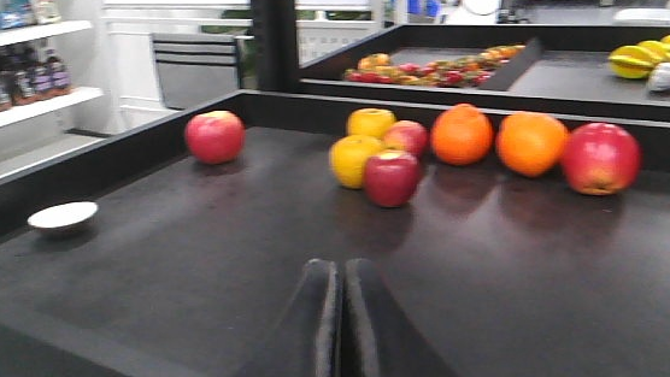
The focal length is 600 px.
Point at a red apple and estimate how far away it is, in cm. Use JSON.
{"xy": [600, 159], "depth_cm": 77.5}
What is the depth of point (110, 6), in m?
2.370
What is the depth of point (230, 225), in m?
0.789
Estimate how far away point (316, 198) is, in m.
0.857
